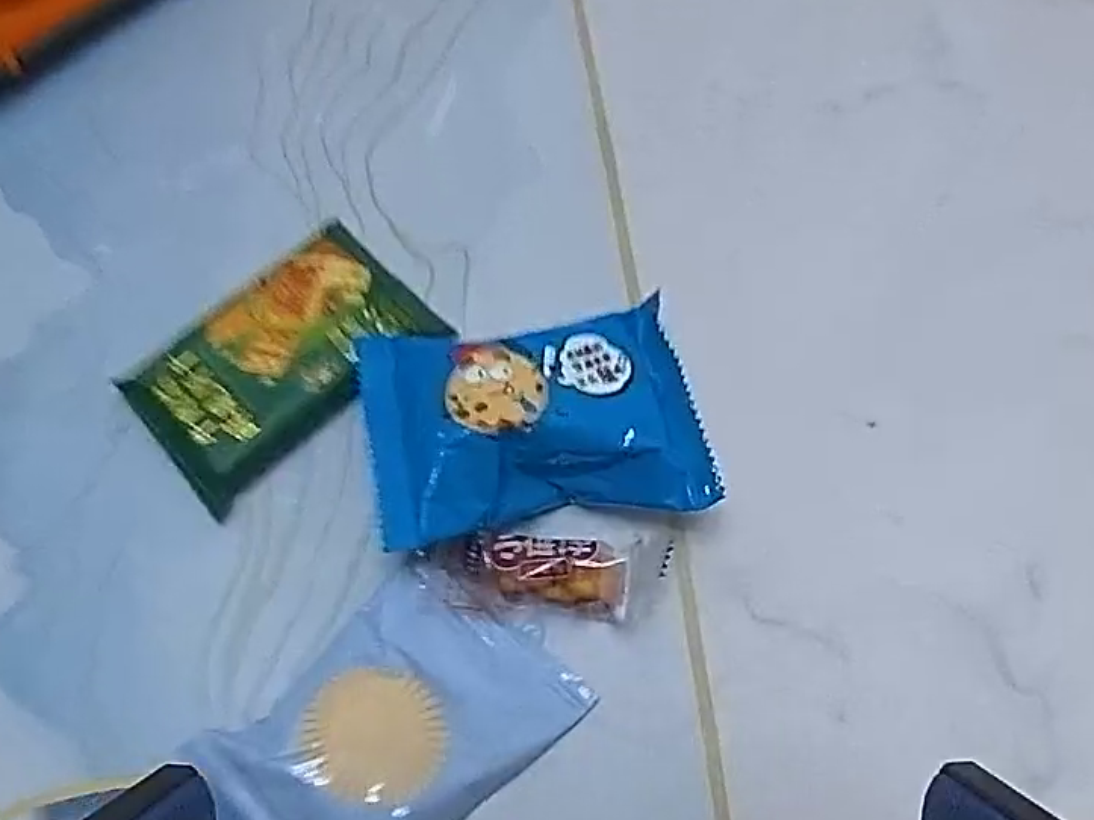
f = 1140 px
From where the picture was taken, the blue cookie packet located at (534,425) is about 28.0 centimetres away.
For the yellow disc located at (383,751), the width is 3.5 centimetres.
Given the yellow disc located at (383,751) and the green packet located at (277,362), the farther one from the lens is the green packet.
